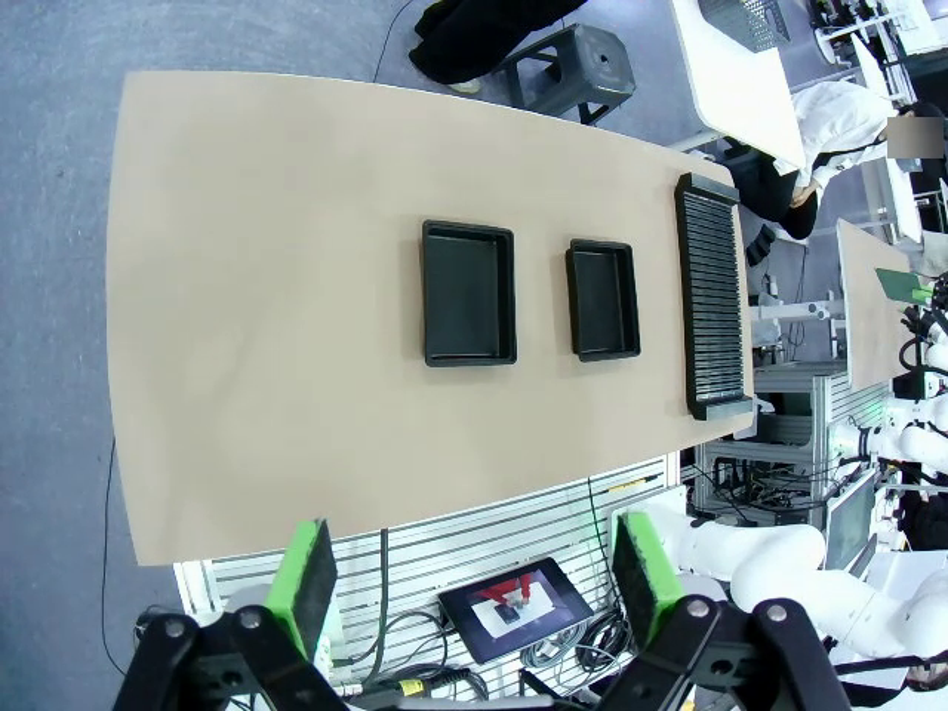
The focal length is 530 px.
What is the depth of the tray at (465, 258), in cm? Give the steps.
Real size ~ 12.6 cm
Opposite edges: (424, 294), (513, 292)
Size in pixels = sqrt((513 - 424)**2 + (294 - 292)**2) = 89 px
Depth = focal length * real size / size in pixels = 530 * 12.6 / 89 = 75.0 cm
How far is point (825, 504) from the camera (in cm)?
165.6
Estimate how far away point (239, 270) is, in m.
0.57
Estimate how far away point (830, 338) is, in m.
3.45
